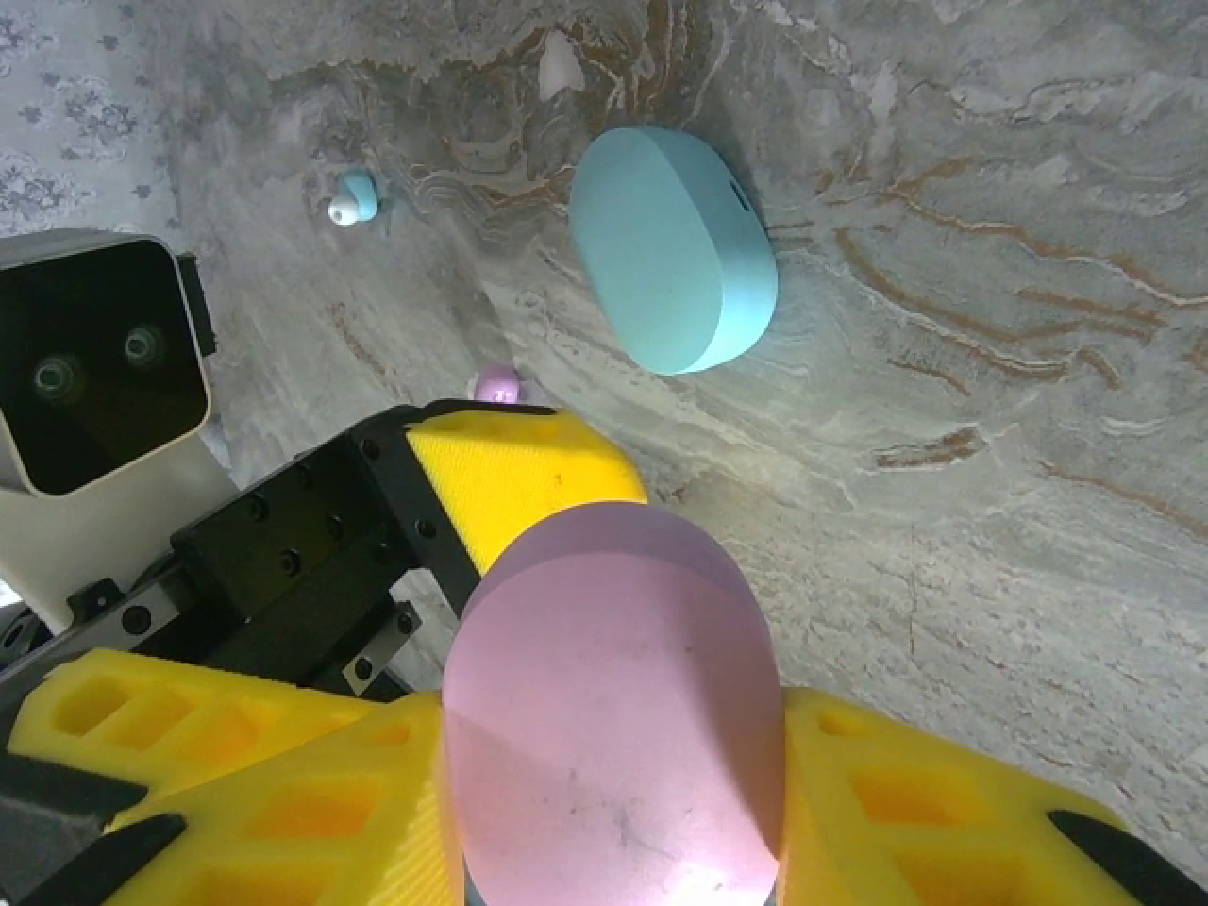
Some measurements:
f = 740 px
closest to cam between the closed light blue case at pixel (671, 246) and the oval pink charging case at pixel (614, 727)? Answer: the oval pink charging case
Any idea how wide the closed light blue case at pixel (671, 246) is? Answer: 4.3 cm
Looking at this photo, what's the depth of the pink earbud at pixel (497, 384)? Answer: 25.8 cm
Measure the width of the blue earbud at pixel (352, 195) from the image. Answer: 2.0 cm
